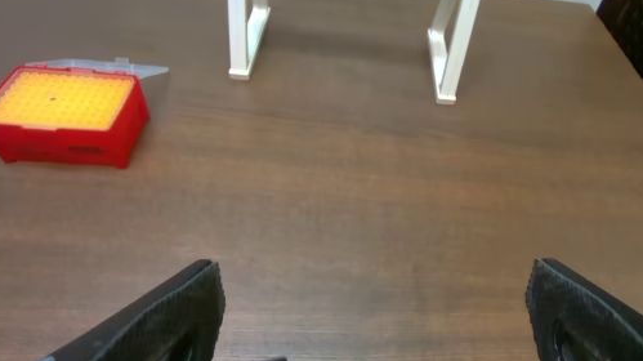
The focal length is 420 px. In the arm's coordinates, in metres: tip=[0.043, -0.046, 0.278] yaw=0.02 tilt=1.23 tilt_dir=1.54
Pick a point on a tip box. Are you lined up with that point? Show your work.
Tip box: at (62, 114)
Spot straight below the gripper: below the picture
Error right in the picture ≈ -0.281 m
Error up in the picture ≈ 0.239 m
Picture right, in the arm's axes = (cos(yaw), sin(yaw)) = (cos(0.02), sin(0.02)) = (1.000, 0.020)
Picture up, in the arm's axes = (-sin(yaw), cos(yaw)) = (-0.020, 1.000)
Move = error right * picture right + error up * picture up = -0.281 * (1.000, 0.020) + 0.239 * (-0.020, 1.000) = (-0.286, 0.233) m
New position = tip + move = (0.043, -0.046) + (-0.286, 0.233) = (-0.243, 0.187) m
Distance to move = sqrt((-0.286)^2 + 0.233^2) = 0.369 m
Lined up (within 0.02 m)? 0.369 >= 0.02, so no
